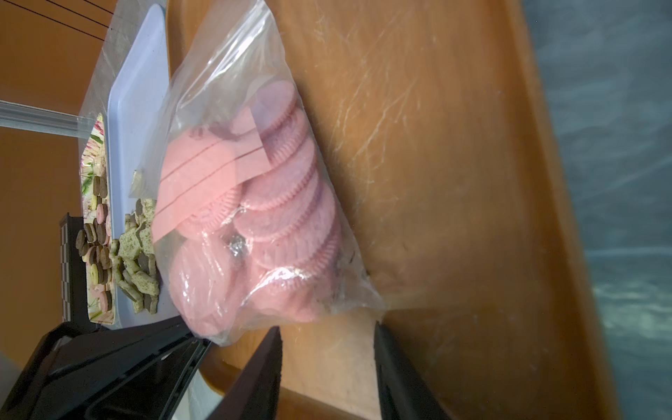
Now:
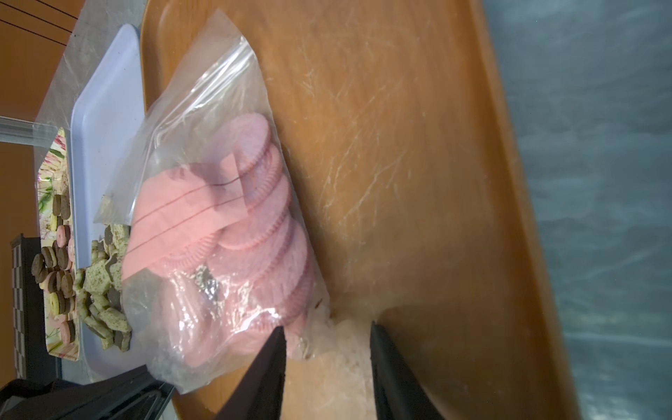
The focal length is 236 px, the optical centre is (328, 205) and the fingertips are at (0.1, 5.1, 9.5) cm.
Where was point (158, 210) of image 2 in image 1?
[178, 169]
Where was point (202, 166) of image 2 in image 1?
[221, 124]
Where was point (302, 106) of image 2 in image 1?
[313, 54]
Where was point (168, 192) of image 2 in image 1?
[187, 151]
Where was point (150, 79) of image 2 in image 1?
[174, 52]
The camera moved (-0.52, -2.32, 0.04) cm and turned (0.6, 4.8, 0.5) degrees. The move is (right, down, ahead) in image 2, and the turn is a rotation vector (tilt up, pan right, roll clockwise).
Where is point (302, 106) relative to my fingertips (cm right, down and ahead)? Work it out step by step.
Same point in image 1: (313, 54)
Lens distortion: small, but non-square pixels can throw off triangulation
Depth ≈ 11.8 cm
Right of the camera ≈ -1.3 cm
Down from the camera ≈ -4.6 cm
Offset = (right, down, depth) - fingertips = (-1.3, -4.6, 11.8) - (0.1, 5.1, 9.5) = (-1.4, -9.7, 2.3) cm
Would closing now pinch that exact spot? no
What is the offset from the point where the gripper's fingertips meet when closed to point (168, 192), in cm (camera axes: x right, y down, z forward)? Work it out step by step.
Same point in image 1: (187, 151)
Lens distortion: small, but non-square pixels can throw off triangulation
Depth ≈ 11.0 cm
Right of the camera = (x - centre x) × depth / focal length = (168 - 328) × 11.0 / 236 = -7.5 cm
Down from the camera = (y - centre y) × depth / focal length = (192 - 205) × 11.0 / 236 = -0.6 cm
Offset = (right, down, depth) - fingertips = (-7.5, -0.6, 11.0) - (0.1, 5.1, 9.5) = (-7.6, -5.7, 1.5) cm
Would closing now pinch that exact spot? no
